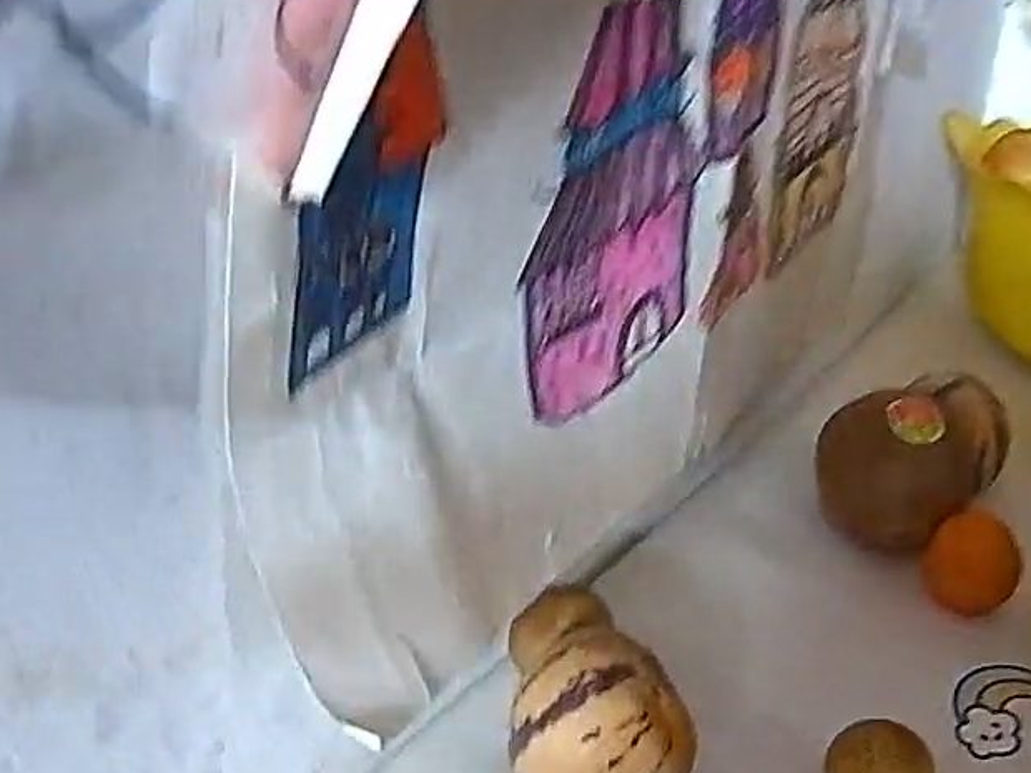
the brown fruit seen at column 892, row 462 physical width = 5.7 cm
